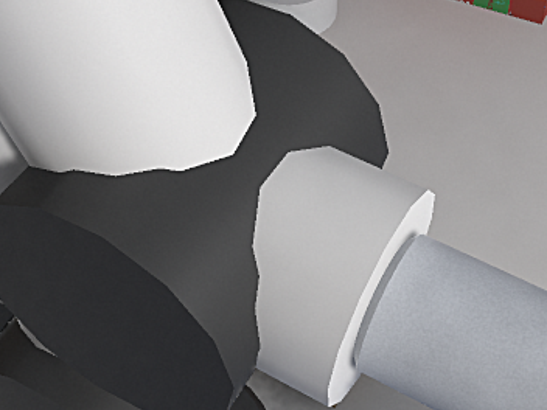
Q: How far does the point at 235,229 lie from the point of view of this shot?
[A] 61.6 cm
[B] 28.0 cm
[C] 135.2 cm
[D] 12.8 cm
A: B
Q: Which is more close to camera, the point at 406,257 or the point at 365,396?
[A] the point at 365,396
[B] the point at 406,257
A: B
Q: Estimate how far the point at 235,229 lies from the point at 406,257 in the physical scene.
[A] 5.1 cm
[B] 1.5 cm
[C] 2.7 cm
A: A
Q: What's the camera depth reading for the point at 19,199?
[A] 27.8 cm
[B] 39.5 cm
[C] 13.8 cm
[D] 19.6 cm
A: A
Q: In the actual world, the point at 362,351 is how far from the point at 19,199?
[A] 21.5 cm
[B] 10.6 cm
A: B
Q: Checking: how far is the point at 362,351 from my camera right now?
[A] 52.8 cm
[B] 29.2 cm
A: B
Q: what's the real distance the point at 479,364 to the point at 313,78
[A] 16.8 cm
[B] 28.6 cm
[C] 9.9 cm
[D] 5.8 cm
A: C
